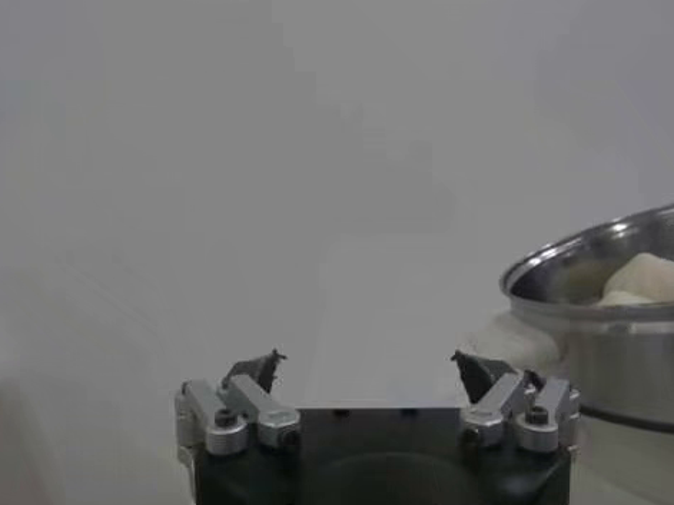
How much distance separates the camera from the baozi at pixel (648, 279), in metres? Roughly 0.384 m
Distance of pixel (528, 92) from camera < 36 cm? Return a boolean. False
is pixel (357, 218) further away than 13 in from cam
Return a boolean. True
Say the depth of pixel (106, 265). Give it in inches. Roughly 24.8 in
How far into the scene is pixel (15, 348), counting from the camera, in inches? Roughly 24.9 in
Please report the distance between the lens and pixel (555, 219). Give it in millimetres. Roughly 670 mm
